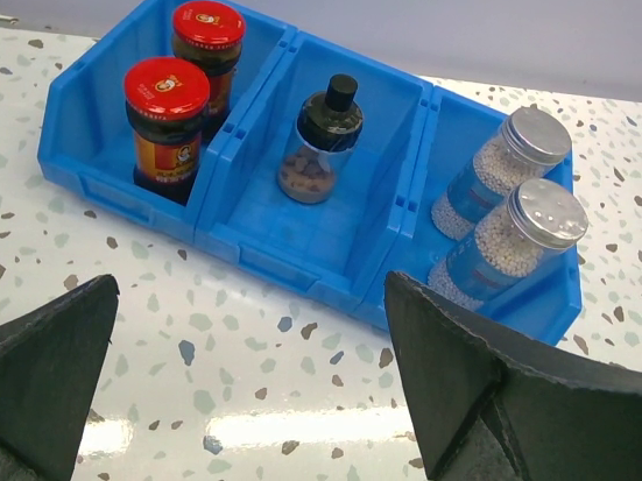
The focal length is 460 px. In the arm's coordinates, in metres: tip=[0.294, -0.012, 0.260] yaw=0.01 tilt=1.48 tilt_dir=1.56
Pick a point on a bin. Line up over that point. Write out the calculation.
Bin: at (281, 260)
Spot straight below the gripper: (204, 427)
Offset right in the picture ≈ 0.051 m
Offset up in the picture ≈ 0.121 m
Picture right, in the arm's axes = (cos(yaw), sin(yaw)) = (cos(0.01), sin(0.01)) = (1.000, 0.010)
Picture up, in the arm's axes = (-sin(yaw), cos(yaw)) = (-0.010, 1.000)
Move = offset right × picture right + offset up × picture up = 0.051 × (1.000, 0.010) + 0.121 × (-0.010, 1.000) = (0.050, 0.122) m
New position = tip + move = (0.294, -0.012) + (0.050, 0.122) = (0.344, 0.110) m
Length of the move = √(0.050² + 0.122²) = 0.132 m
Lined up to begin with (within 0.02 m)? 0.132 ≥ 0.02, so no
